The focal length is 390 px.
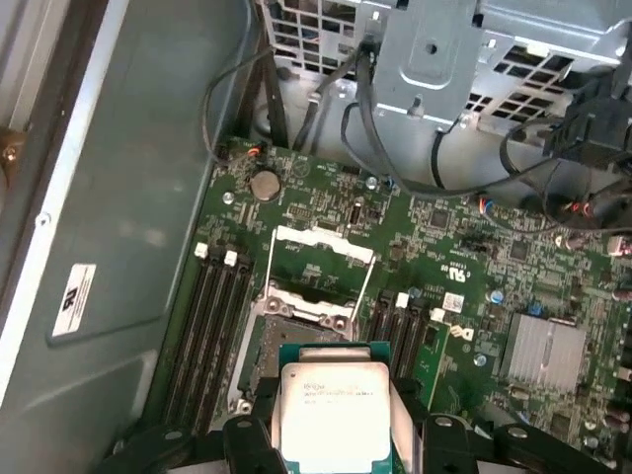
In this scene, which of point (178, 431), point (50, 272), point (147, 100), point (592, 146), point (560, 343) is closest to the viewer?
point (178, 431)

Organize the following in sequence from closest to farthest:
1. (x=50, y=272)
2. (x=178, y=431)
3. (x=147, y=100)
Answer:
(x=178, y=431)
(x=50, y=272)
(x=147, y=100)

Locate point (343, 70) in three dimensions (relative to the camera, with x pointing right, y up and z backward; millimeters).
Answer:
(20, 117, -267)

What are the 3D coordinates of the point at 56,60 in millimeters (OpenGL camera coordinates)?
(-85, 60, -128)

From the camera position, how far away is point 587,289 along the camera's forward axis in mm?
264

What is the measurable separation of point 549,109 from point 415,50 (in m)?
0.117

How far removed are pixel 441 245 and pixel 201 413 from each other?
0.199 meters

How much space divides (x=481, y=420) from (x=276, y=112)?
24.6cm

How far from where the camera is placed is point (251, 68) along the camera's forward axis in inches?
11.75

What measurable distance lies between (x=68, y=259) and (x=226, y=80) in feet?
0.533

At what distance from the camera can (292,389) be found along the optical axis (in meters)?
0.153

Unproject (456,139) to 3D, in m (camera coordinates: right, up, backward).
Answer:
(0.105, 0.075, -0.287)

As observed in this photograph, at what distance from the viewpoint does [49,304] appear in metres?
0.149

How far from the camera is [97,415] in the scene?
8.45 inches

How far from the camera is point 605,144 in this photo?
195mm

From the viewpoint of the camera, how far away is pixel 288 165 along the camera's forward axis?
0.277m

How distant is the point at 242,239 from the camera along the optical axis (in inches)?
10.77

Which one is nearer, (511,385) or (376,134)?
(376,134)

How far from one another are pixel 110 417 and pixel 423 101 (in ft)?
0.819

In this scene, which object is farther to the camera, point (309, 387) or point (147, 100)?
point (147, 100)

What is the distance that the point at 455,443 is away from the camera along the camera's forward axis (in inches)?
3.84

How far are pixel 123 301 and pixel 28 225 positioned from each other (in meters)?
0.088

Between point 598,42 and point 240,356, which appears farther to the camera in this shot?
point 240,356
